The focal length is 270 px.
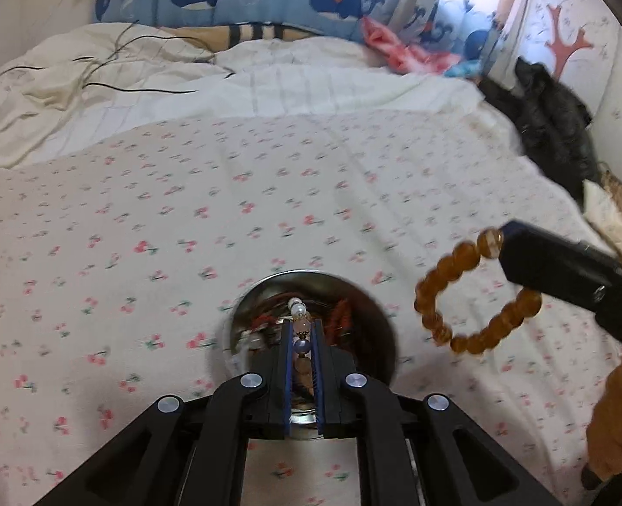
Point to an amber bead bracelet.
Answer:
(434, 282)

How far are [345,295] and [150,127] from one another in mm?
364

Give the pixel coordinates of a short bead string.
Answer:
[302, 321]

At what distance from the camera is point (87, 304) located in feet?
0.47

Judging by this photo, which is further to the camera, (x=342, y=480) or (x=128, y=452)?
(x=342, y=480)

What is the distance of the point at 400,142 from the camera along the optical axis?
1.276 feet

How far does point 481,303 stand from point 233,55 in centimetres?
77.0

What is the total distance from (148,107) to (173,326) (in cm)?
40.3

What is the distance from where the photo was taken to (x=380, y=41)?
681 millimetres

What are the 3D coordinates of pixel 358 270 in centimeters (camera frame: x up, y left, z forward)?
(-1.5, -4.2, 23.2)

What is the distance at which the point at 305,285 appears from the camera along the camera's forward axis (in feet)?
0.56

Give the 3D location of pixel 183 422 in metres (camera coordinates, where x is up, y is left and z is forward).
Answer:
(-0.049, 0.037, 0.060)

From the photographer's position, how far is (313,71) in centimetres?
47.5

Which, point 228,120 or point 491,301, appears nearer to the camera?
point 491,301

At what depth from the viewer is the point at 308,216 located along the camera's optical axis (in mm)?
263

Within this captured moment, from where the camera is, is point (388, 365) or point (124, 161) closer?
point (388, 365)

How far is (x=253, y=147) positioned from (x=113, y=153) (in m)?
0.20

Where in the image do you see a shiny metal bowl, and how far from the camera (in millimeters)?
[356, 295], 170 millimeters

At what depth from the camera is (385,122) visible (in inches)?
16.78

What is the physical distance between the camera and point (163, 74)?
1.406ft
